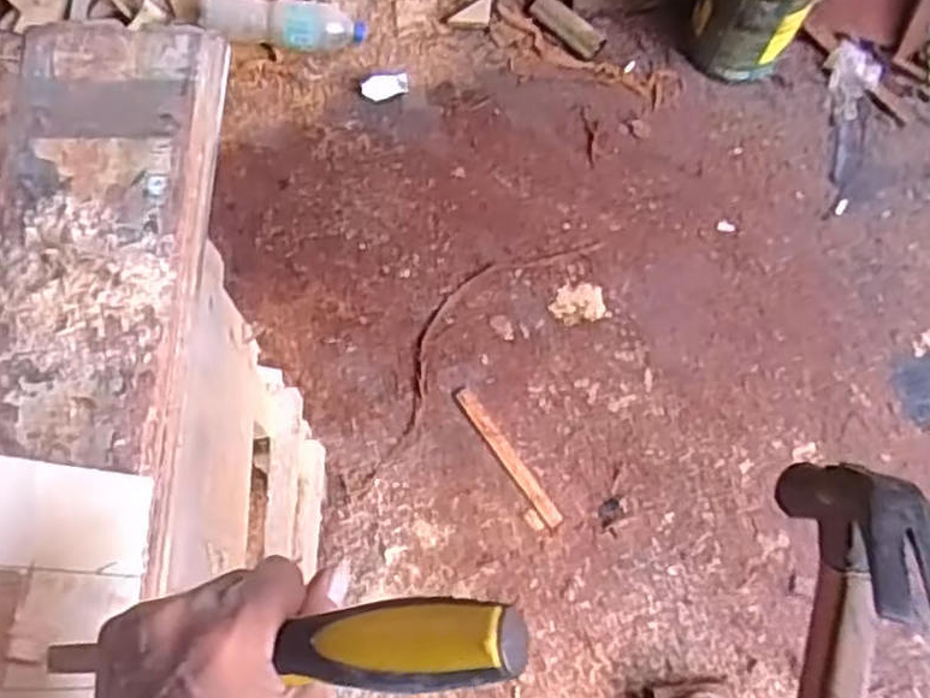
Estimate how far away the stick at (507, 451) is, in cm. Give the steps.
Edge pixels: (458, 388), (558, 528)
Physical span ≈ 25.5 cm
Span in pixels = √((558 - 458)² + (528 - 388)²) = 172 px
Focal length ≈ 880 px
Depth = focal length × physical span / span in pixels = 880 × 25.5 / 172 = 130.5 cm
